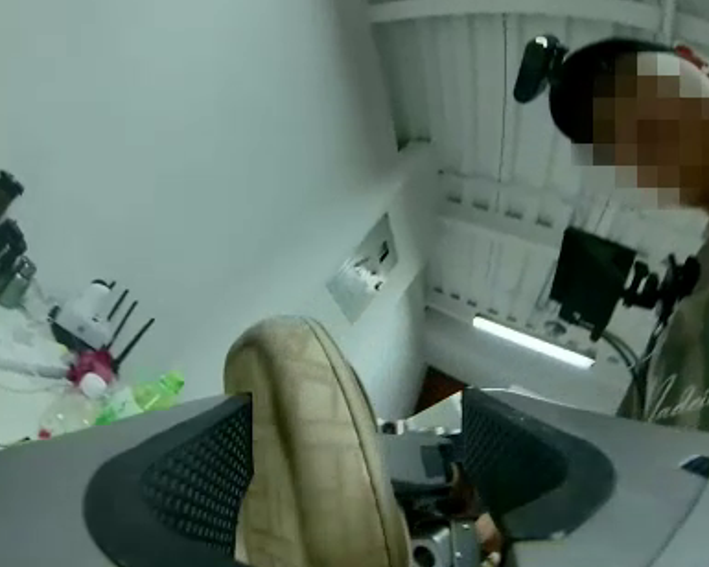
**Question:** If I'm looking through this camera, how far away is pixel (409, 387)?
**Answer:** 4.32 m

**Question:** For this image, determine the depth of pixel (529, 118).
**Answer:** 1.32 m

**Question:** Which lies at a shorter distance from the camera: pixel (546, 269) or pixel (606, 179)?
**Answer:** pixel (606, 179)

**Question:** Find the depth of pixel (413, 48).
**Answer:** 1.37 m

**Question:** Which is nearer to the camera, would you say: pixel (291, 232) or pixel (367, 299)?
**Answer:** pixel (291, 232)

